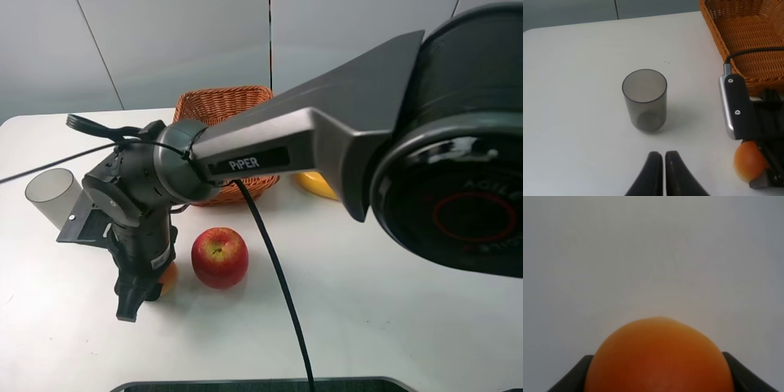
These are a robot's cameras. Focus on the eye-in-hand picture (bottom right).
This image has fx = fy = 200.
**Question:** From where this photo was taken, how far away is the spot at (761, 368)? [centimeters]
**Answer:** In this image, the depth of the spot at (761, 368) is roughly 10.7 centimeters.

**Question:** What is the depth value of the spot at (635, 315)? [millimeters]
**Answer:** In camera coordinates, the spot at (635, 315) has a depth of 103 millimeters.

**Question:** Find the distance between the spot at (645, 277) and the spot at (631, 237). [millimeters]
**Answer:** Going straight from the spot at (645, 277) to the spot at (631, 237) covers 21 millimeters.

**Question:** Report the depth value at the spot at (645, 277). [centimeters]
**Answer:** The spot at (645, 277) sits 10.3 centimeters from the camera.

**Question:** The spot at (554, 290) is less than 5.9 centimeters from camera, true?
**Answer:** No.

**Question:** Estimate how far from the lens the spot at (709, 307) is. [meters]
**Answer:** The distance between the lens and the spot at (709, 307) is 0.104 meters.

